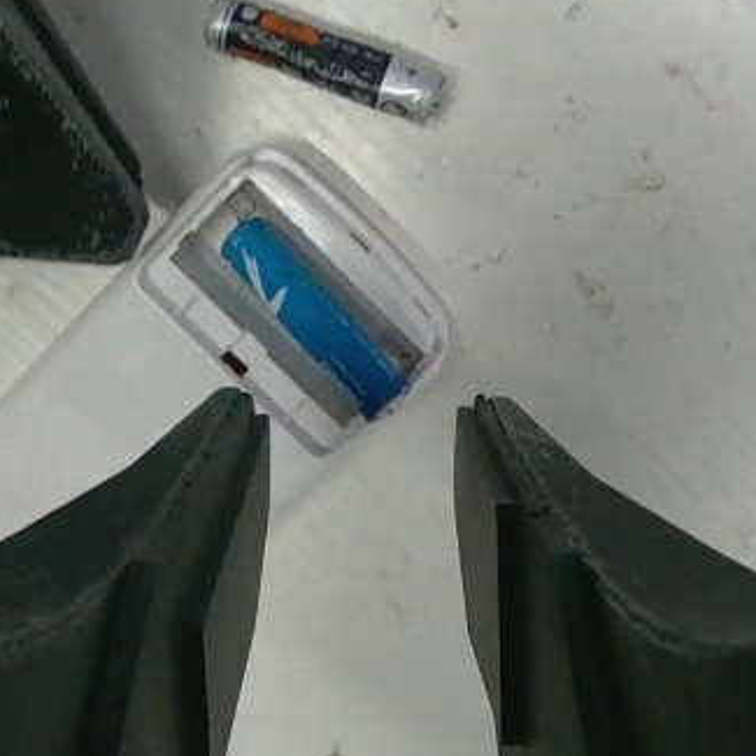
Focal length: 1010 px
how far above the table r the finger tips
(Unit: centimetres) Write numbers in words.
Five centimetres.

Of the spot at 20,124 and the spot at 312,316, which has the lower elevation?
The spot at 312,316.

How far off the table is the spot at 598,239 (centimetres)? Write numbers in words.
Zero centimetres.

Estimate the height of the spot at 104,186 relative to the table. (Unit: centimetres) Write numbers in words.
Three centimetres.

